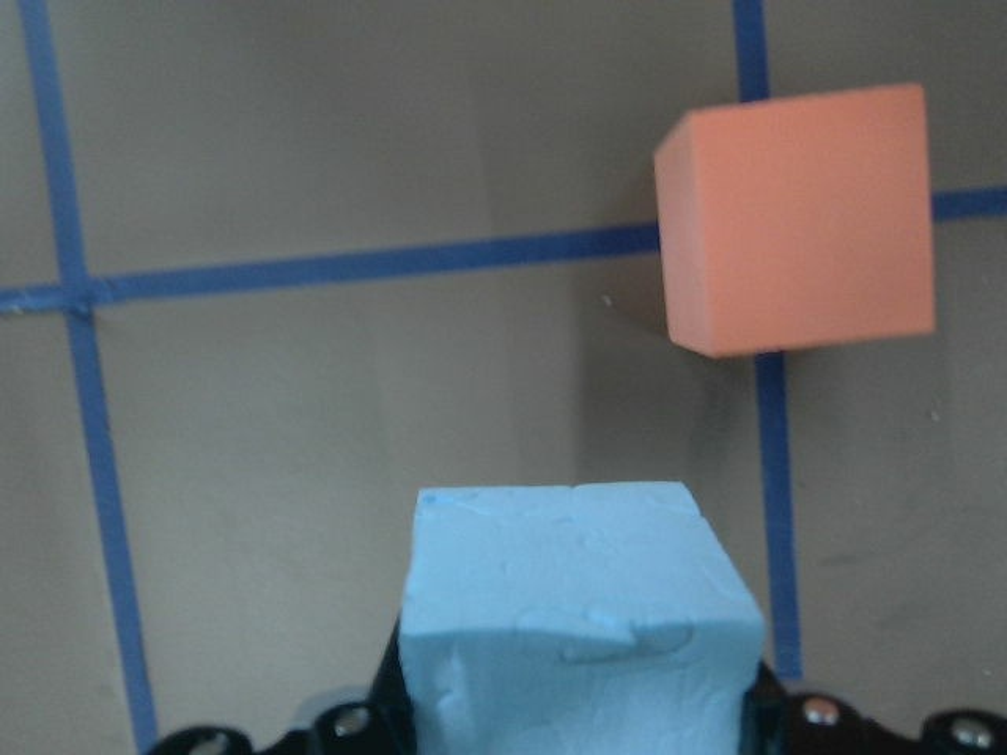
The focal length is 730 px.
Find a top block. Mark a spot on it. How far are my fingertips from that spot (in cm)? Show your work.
Where the fingertips would meet: pixel (560, 640), depth ~ 16.0 cm
Top block: pixel (795, 197), depth ~ 19.2 cm
Forward = object depth - fingertip depth = 19.2 - 16.0 = 3.2 cm
Right of the fingertips ~ 6.4 cm
Down from the fingertips ~ -10.5 cm
Straight-line distance = sqrt(forward**2 + right**2 + down**2) = sqrt(3.2**2 + 6.4**2 + (-10.5)**2) = 12.7 cm
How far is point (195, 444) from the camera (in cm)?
26.4
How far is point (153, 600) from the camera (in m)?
0.272
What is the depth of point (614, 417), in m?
0.257
